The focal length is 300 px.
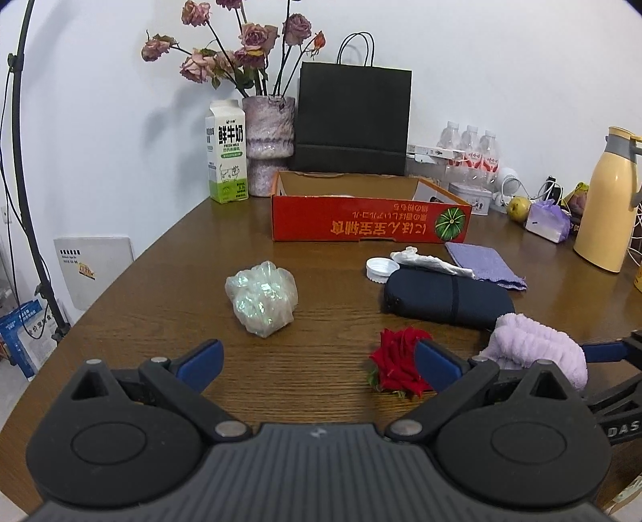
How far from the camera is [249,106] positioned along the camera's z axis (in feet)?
1.890

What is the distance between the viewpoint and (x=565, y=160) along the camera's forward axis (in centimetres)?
70.0

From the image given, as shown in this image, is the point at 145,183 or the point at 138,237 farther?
the point at 138,237

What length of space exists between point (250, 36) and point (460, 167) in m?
0.592

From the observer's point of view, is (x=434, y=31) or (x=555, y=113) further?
(x=555, y=113)

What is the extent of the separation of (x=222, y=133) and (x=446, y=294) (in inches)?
21.04

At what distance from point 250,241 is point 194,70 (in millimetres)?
357

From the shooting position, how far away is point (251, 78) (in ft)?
1.812

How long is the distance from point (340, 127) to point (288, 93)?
0.634 feet

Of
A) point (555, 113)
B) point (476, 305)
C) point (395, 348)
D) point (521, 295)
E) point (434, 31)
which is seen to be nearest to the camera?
point (395, 348)

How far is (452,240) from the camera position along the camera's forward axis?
1.535 ft

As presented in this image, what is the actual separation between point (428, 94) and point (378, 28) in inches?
8.77

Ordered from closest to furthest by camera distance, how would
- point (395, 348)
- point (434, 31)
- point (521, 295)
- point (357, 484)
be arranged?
point (357, 484) → point (395, 348) → point (521, 295) → point (434, 31)

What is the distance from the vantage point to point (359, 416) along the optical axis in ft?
0.600

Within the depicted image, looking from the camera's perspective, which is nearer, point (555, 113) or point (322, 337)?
point (322, 337)

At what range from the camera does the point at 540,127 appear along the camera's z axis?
66.4cm

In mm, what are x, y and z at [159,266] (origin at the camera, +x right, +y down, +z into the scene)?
(-213, -2, 361)

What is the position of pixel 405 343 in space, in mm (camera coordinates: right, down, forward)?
(61, 53, 202)

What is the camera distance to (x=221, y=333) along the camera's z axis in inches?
9.97

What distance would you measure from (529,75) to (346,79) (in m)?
0.597

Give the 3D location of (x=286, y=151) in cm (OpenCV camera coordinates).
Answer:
(-7.4, -26.1, 63.3)

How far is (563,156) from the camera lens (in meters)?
0.697

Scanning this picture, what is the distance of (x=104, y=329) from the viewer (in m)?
0.238
